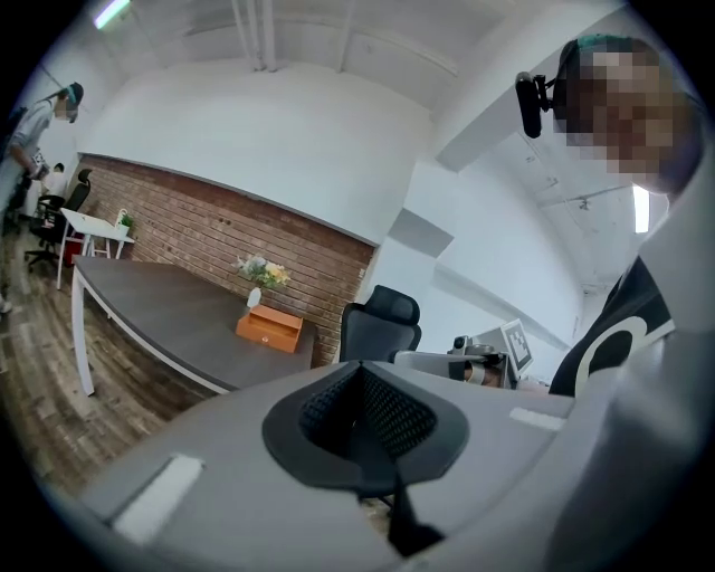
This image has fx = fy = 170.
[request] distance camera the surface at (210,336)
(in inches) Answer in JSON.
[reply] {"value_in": 17.0}
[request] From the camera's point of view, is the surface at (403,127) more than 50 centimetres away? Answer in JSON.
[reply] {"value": true}
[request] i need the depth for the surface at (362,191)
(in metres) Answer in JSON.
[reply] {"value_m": 1.048}
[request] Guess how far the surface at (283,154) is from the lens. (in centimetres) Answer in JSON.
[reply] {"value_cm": 92.9}
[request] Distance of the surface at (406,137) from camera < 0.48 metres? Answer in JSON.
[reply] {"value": false}
